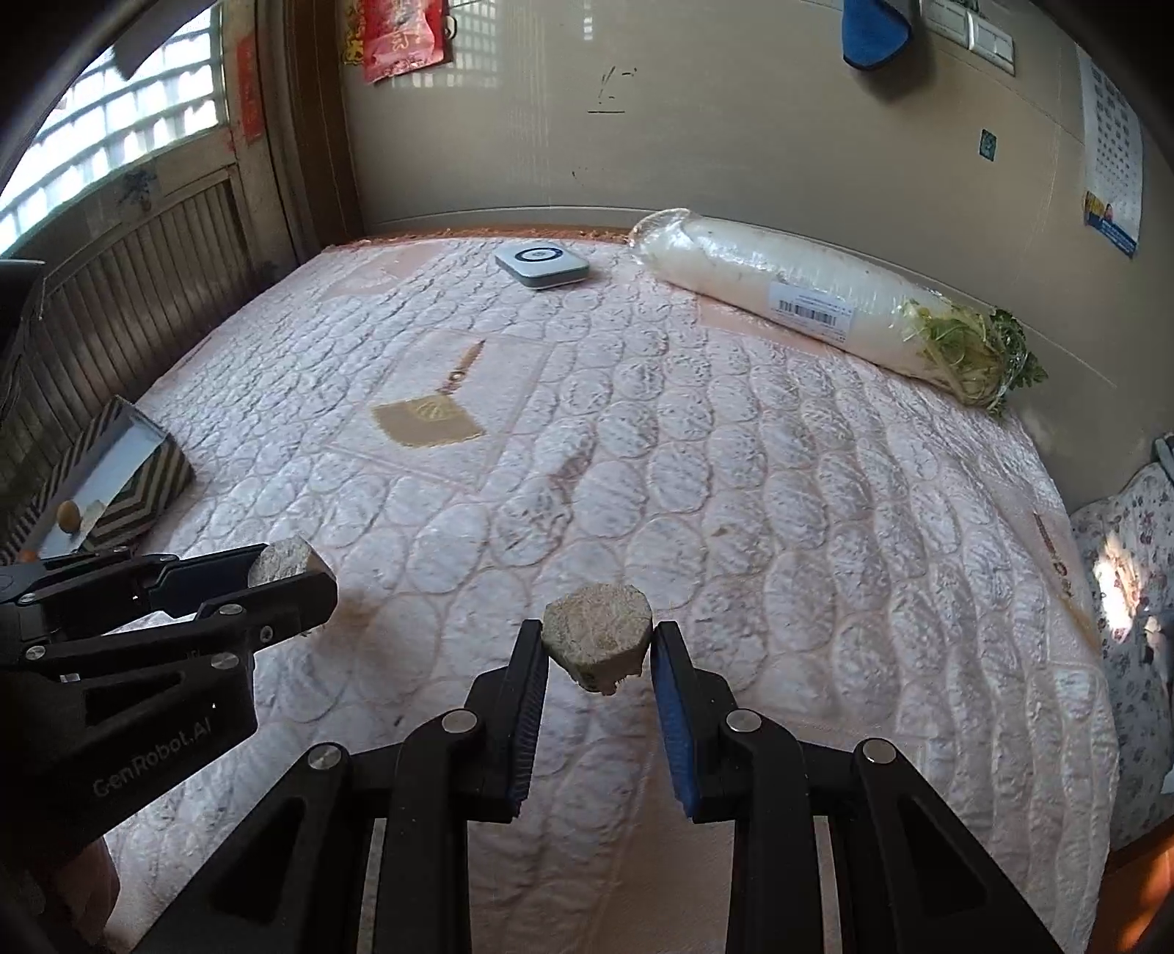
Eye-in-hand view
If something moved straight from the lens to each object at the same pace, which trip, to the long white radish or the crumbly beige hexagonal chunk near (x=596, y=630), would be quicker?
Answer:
the crumbly beige hexagonal chunk
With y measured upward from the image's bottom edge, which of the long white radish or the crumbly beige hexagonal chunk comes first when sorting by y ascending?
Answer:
the crumbly beige hexagonal chunk
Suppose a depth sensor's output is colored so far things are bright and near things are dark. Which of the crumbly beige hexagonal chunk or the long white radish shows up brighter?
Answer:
the long white radish
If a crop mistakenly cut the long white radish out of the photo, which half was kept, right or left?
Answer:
left
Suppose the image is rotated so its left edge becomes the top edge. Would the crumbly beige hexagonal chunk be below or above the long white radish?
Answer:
above
